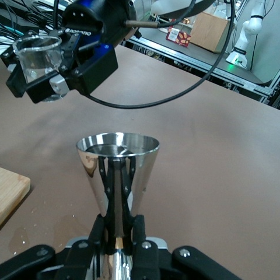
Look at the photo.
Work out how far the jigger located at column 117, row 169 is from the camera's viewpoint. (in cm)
11.0
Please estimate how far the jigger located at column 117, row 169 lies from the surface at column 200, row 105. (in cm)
72.0
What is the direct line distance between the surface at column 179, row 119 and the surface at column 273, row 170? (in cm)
25.8
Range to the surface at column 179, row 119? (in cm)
61.6
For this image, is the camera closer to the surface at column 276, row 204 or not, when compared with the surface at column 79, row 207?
no
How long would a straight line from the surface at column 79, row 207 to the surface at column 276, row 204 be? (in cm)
36.2
